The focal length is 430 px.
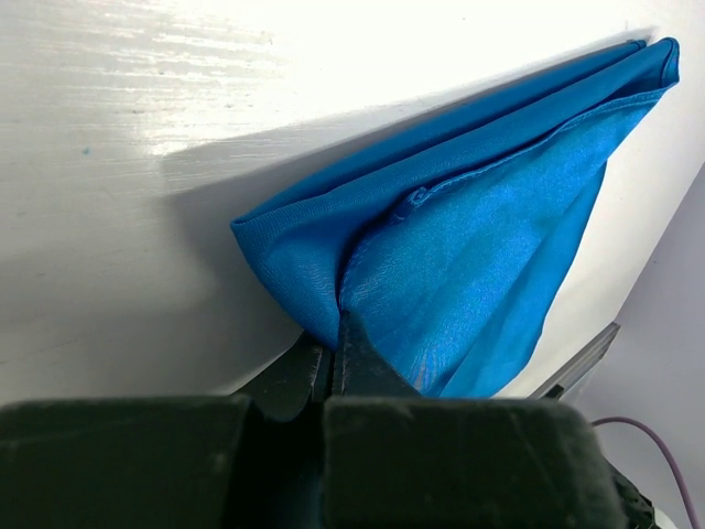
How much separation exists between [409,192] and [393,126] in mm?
20

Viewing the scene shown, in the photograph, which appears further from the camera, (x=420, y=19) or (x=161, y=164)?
(x=420, y=19)

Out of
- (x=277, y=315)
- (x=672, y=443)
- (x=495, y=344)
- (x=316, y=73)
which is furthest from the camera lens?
(x=672, y=443)

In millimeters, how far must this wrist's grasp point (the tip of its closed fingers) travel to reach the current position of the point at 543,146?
111

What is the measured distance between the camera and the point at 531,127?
159 mm

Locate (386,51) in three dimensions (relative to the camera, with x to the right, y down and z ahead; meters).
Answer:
(0.008, -0.057, 0.111)

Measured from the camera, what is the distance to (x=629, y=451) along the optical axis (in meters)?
0.729

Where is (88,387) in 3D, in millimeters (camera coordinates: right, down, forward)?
(-63, 27, 100)

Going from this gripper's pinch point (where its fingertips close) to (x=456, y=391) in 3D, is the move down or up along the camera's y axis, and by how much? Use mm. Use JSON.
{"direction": "down", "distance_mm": 54}

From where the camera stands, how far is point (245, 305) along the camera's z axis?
0.122 metres

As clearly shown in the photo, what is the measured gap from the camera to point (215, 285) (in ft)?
0.365

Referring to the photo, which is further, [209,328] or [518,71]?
[518,71]

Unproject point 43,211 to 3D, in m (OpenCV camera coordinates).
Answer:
(-0.056, -0.011, 0.077)

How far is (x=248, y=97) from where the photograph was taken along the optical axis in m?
0.092

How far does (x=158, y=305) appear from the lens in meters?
0.103

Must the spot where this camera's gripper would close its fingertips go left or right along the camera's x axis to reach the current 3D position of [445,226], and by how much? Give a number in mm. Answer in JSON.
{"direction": "right", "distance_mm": 38}

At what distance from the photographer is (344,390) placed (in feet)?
0.257

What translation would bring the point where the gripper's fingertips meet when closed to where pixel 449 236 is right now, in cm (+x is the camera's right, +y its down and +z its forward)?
(4.0, -2.9, 0.7)

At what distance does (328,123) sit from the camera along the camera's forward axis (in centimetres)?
11.1

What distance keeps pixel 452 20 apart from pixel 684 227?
0.623m

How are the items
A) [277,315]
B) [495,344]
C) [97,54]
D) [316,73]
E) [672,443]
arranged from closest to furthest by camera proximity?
[97,54] < [316,73] < [277,315] < [495,344] < [672,443]

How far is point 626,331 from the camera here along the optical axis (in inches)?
26.86

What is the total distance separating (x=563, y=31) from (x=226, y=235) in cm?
15.1

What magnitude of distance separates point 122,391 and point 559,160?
18.7 cm

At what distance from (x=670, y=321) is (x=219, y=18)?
0.748m

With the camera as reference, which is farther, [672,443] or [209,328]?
[672,443]
